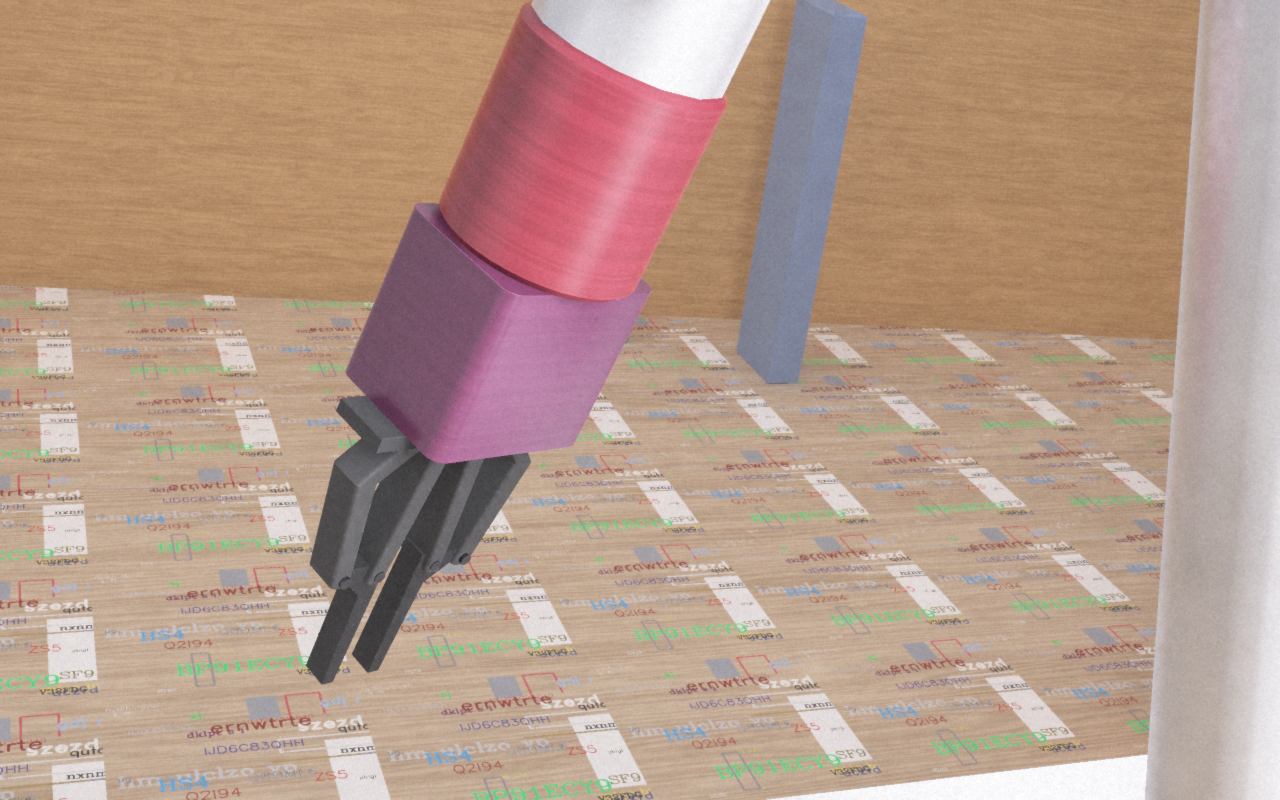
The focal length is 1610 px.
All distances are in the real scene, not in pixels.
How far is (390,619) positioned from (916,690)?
2107 mm

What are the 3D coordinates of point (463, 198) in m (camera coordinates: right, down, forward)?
(-0.053, -0.061, 0.489)

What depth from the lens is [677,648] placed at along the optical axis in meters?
2.605

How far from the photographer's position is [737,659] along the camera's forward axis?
2.599 metres

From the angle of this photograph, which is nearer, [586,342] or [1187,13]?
[586,342]

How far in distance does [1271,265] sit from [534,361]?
0.728ft

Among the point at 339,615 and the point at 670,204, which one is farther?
the point at 339,615

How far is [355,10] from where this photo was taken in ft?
11.478

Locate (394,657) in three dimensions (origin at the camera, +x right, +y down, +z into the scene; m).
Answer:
(-0.376, 0.395, 2.474)

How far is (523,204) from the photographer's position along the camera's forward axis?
47.6cm

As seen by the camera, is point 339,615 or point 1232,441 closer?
point 1232,441

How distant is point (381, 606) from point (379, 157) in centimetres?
316.1

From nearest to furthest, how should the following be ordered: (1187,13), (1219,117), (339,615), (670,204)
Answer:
1. (1219,117)
2. (670,204)
3. (339,615)
4. (1187,13)

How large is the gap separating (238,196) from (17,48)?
0.545 meters

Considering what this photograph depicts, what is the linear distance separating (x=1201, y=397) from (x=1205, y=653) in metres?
0.069

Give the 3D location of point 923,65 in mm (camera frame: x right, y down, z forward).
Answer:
(674, -795, 3837)

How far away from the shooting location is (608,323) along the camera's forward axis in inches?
20.54

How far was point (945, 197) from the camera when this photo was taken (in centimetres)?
399.8

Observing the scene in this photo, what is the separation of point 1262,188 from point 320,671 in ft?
1.182

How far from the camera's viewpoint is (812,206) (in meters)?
3.499

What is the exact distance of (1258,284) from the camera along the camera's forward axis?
0.385 meters

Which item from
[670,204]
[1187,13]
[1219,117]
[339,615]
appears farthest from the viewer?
[1187,13]

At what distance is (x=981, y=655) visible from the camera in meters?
2.712
